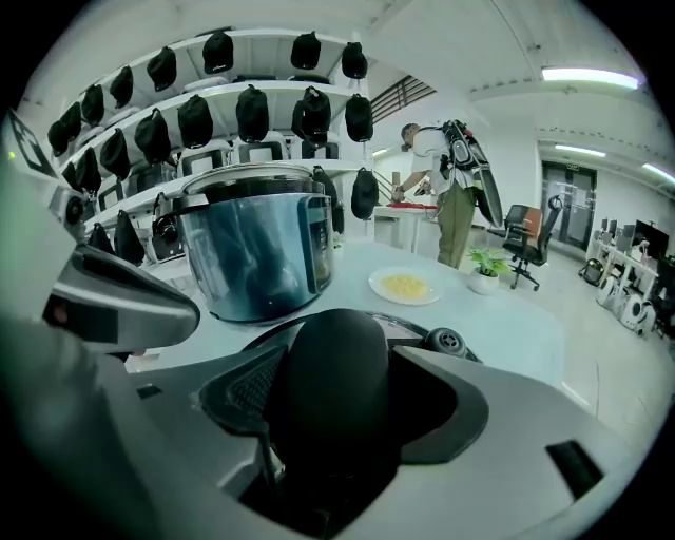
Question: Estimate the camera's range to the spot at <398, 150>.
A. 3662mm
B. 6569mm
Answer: A

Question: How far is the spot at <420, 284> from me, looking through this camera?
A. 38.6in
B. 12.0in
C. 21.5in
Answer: B

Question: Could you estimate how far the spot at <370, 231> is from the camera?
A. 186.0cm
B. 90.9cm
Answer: B

